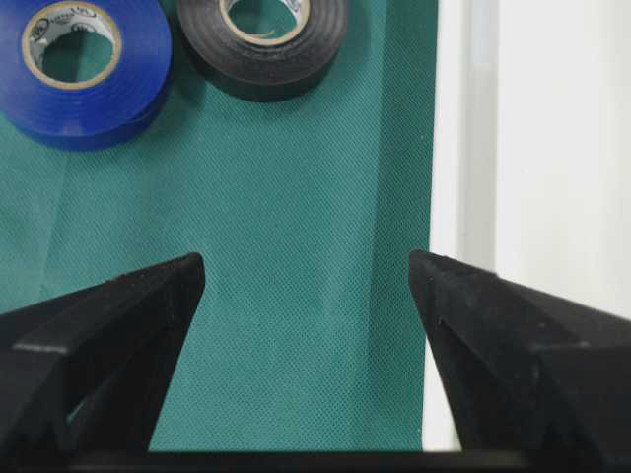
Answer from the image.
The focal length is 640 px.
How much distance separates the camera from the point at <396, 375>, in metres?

roughly 0.26m

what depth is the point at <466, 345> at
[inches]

roughly 5in

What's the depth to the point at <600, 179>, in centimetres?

roughly 28cm

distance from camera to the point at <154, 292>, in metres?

roughly 0.12m

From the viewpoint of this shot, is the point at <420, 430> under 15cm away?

nope

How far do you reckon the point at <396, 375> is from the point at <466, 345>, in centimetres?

roughly 14cm

